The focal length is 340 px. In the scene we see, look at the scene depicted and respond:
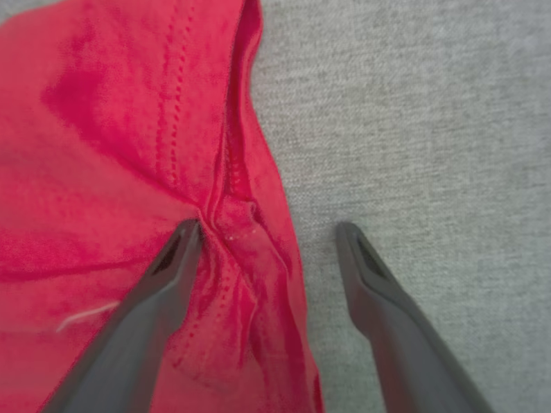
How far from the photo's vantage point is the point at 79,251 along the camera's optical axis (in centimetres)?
10.5

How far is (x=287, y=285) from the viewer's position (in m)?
0.103

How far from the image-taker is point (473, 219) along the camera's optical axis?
9.9 cm

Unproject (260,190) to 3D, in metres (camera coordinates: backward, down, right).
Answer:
(-0.099, -0.005, -0.004)

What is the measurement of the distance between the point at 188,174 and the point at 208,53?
1.32 inches

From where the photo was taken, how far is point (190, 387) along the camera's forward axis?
11.3 centimetres

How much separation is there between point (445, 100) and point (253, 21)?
0.057m

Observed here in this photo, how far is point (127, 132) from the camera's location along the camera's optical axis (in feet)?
0.312

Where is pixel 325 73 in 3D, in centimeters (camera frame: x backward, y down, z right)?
(-9.6, -3.8, 1.4)

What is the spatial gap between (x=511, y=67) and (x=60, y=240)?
0.142m

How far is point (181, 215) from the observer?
0.328ft

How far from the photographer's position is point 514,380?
0.105 meters

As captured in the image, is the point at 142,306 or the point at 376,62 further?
the point at 376,62

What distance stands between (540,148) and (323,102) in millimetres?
61

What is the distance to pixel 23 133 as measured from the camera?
9.3 cm

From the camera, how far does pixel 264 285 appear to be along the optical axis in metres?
0.104

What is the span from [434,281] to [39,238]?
0.123 meters

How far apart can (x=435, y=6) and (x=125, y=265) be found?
0.117 metres

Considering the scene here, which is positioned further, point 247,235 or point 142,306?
point 247,235

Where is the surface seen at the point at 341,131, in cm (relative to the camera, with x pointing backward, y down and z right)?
(-9.8, -2.2, 1.9)
